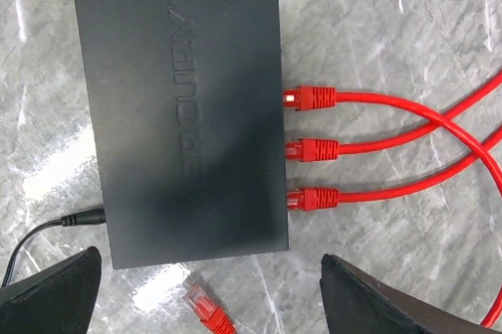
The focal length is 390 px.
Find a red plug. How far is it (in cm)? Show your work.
Location: (307, 150)
Edge pixels: (286, 150), (339, 150)
Size in the image = 339 - 286 = 53 px
Actual size ≈ 3.2 cm
Depth = focal length × actual size / size in the image = 390 × 3.2 / 53 = 23.5 cm
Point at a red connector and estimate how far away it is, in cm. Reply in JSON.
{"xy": [300, 98], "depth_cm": 21.5}
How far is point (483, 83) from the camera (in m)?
0.242
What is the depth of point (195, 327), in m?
0.255
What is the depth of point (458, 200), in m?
0.258
